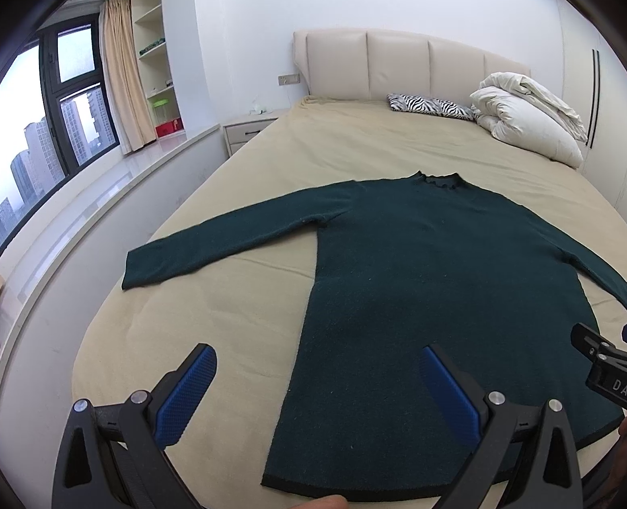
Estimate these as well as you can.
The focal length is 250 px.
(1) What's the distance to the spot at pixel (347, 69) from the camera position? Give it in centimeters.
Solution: 146 centimeters
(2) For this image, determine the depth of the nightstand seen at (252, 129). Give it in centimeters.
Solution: 176 centimeters
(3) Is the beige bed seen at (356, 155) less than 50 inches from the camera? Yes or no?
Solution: yes
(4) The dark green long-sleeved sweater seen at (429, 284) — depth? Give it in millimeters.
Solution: 272 millimeters
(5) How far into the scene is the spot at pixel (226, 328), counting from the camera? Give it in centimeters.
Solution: 25 centimeters
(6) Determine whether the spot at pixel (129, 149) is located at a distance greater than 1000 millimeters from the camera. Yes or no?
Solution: yes
